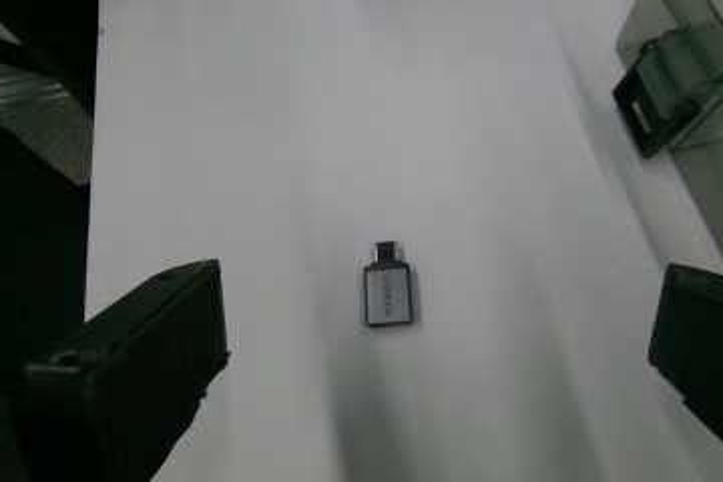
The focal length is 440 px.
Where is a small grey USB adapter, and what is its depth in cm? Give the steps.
Pixel: (386, 274)
Edges: (384, 241), (389, 324)
Apparent size = sqrt((389 - 384)^2 + (324 - 241)^2) = 83 px
Physical size: about 2.6 cm
Distance from the camera = focal length * physical size / apparent size = 440 * 2.6 / 83 = 13.8 cm
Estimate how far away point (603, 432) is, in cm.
11.9
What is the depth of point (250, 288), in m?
0.144
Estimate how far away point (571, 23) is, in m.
0.168
